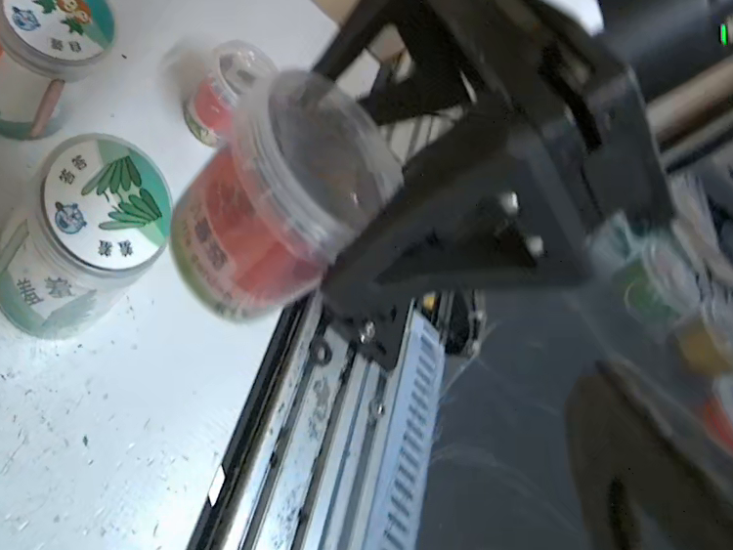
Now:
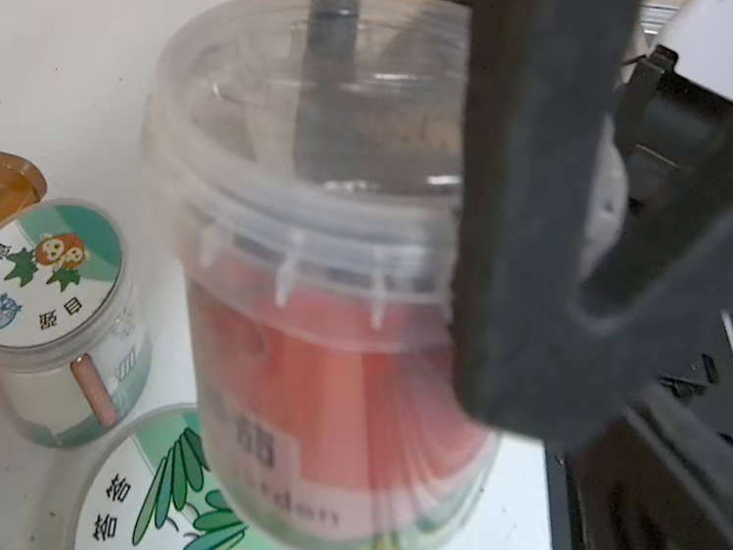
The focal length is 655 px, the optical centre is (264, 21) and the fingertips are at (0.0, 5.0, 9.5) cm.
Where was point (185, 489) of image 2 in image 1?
[118, 185]
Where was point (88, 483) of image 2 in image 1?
[61, 148]
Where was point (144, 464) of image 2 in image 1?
[98, 159]
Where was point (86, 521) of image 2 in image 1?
[56, 167]
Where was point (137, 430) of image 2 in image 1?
[98, 141]
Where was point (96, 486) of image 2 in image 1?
[66, 153]
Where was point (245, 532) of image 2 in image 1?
[147, 226]
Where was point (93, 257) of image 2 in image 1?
[94, 25]
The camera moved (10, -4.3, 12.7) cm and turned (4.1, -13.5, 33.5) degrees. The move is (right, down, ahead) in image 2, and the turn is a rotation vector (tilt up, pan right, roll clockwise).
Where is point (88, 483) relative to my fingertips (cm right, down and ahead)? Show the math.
In image 1: (61, 148)
Lens distortion: small, but non-square pixels can throw off triangulation
Estimated depth: about 25.0 cm
Right of the camera: about -6.7 cm
Down from the camera: about 16.5 cm
Offset = (right, down, depth) - fingertips = (-6.7, 16.5, 25.0) - (0.0, 5.0, 9.5) = (-6.7, 11.5, 15.5) cm
Is that point where the fingertips would close? no
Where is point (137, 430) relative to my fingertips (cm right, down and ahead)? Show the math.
In image 1: (98, 141)
Lens distortion: small, but non-square pixels can throw off triangulation
Estimated depth: about 26.2 cm
Right of the camera: about -5.1 cm
Down from the camera: about 15.3 cm
Offset = (right, down, depth) - fingertips = (-5.1, 15.3, 26.2) - (0.0, 5.0, 9.5) = (-5.1, 10.3, 16.7) cm
Is that point where the fingertips would close? no
